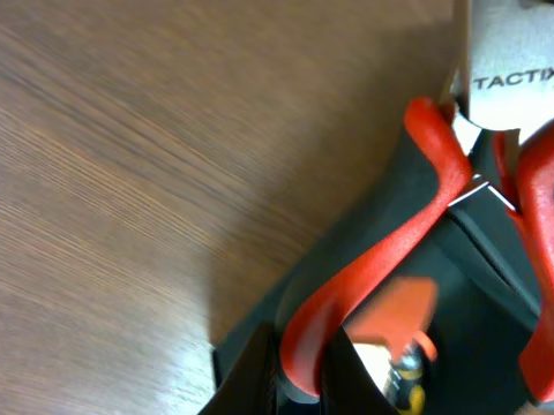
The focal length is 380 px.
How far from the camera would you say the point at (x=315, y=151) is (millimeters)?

Roughly 247 mm.

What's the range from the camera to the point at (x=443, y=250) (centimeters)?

Roughly 29.5 cm.

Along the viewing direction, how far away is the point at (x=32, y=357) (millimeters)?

Roughly 251 mm.

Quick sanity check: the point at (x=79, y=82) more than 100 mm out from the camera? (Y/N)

Y.

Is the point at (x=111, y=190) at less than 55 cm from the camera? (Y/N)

Y.

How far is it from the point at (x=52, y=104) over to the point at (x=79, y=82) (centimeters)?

Roughly 1.8 cm.

